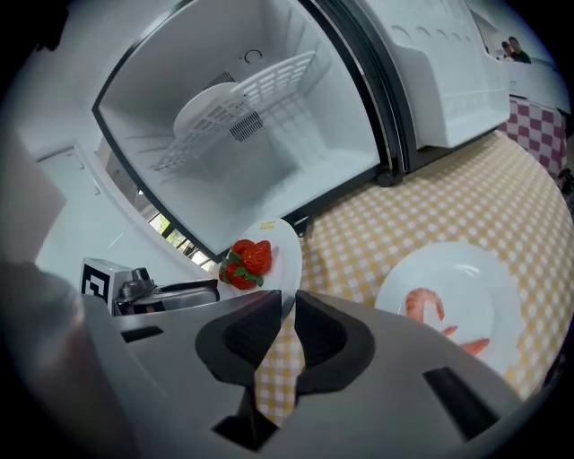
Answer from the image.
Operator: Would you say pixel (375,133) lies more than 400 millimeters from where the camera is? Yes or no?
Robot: No
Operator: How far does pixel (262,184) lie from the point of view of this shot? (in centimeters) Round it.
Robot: 41 centimeters
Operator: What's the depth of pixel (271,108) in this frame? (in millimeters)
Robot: 298 millimeters
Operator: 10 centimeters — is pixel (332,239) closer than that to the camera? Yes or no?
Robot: No
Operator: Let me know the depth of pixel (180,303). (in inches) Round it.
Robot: 4 inches
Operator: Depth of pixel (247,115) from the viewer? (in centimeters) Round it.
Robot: 30 centimeters
